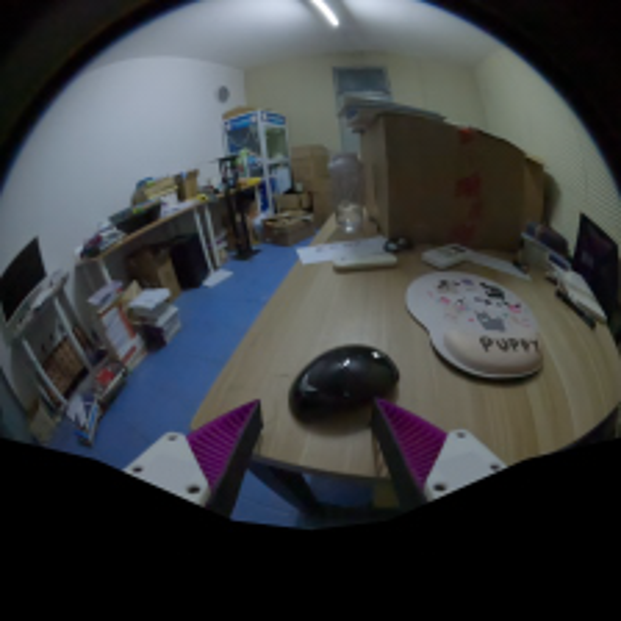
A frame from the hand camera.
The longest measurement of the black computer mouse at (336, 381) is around 10.0 centimeters.
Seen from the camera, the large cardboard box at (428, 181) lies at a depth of 43.6 centimeters.
